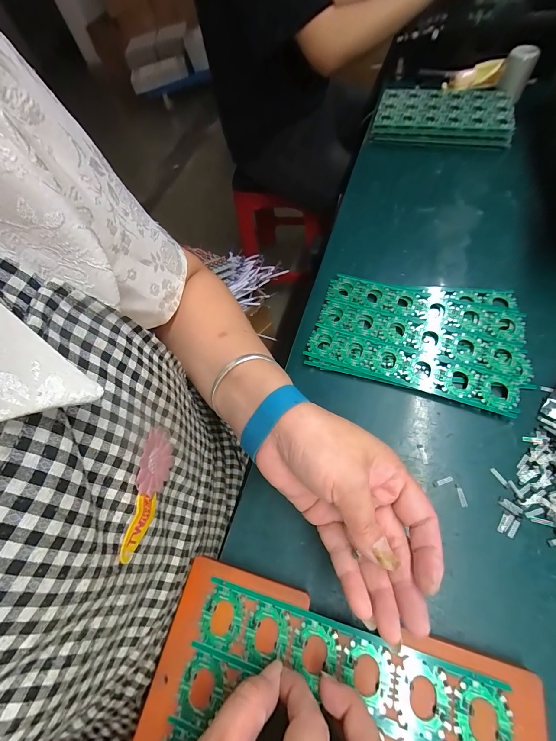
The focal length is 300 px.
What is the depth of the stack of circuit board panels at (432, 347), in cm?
33.0
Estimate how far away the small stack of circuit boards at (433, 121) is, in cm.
52.0
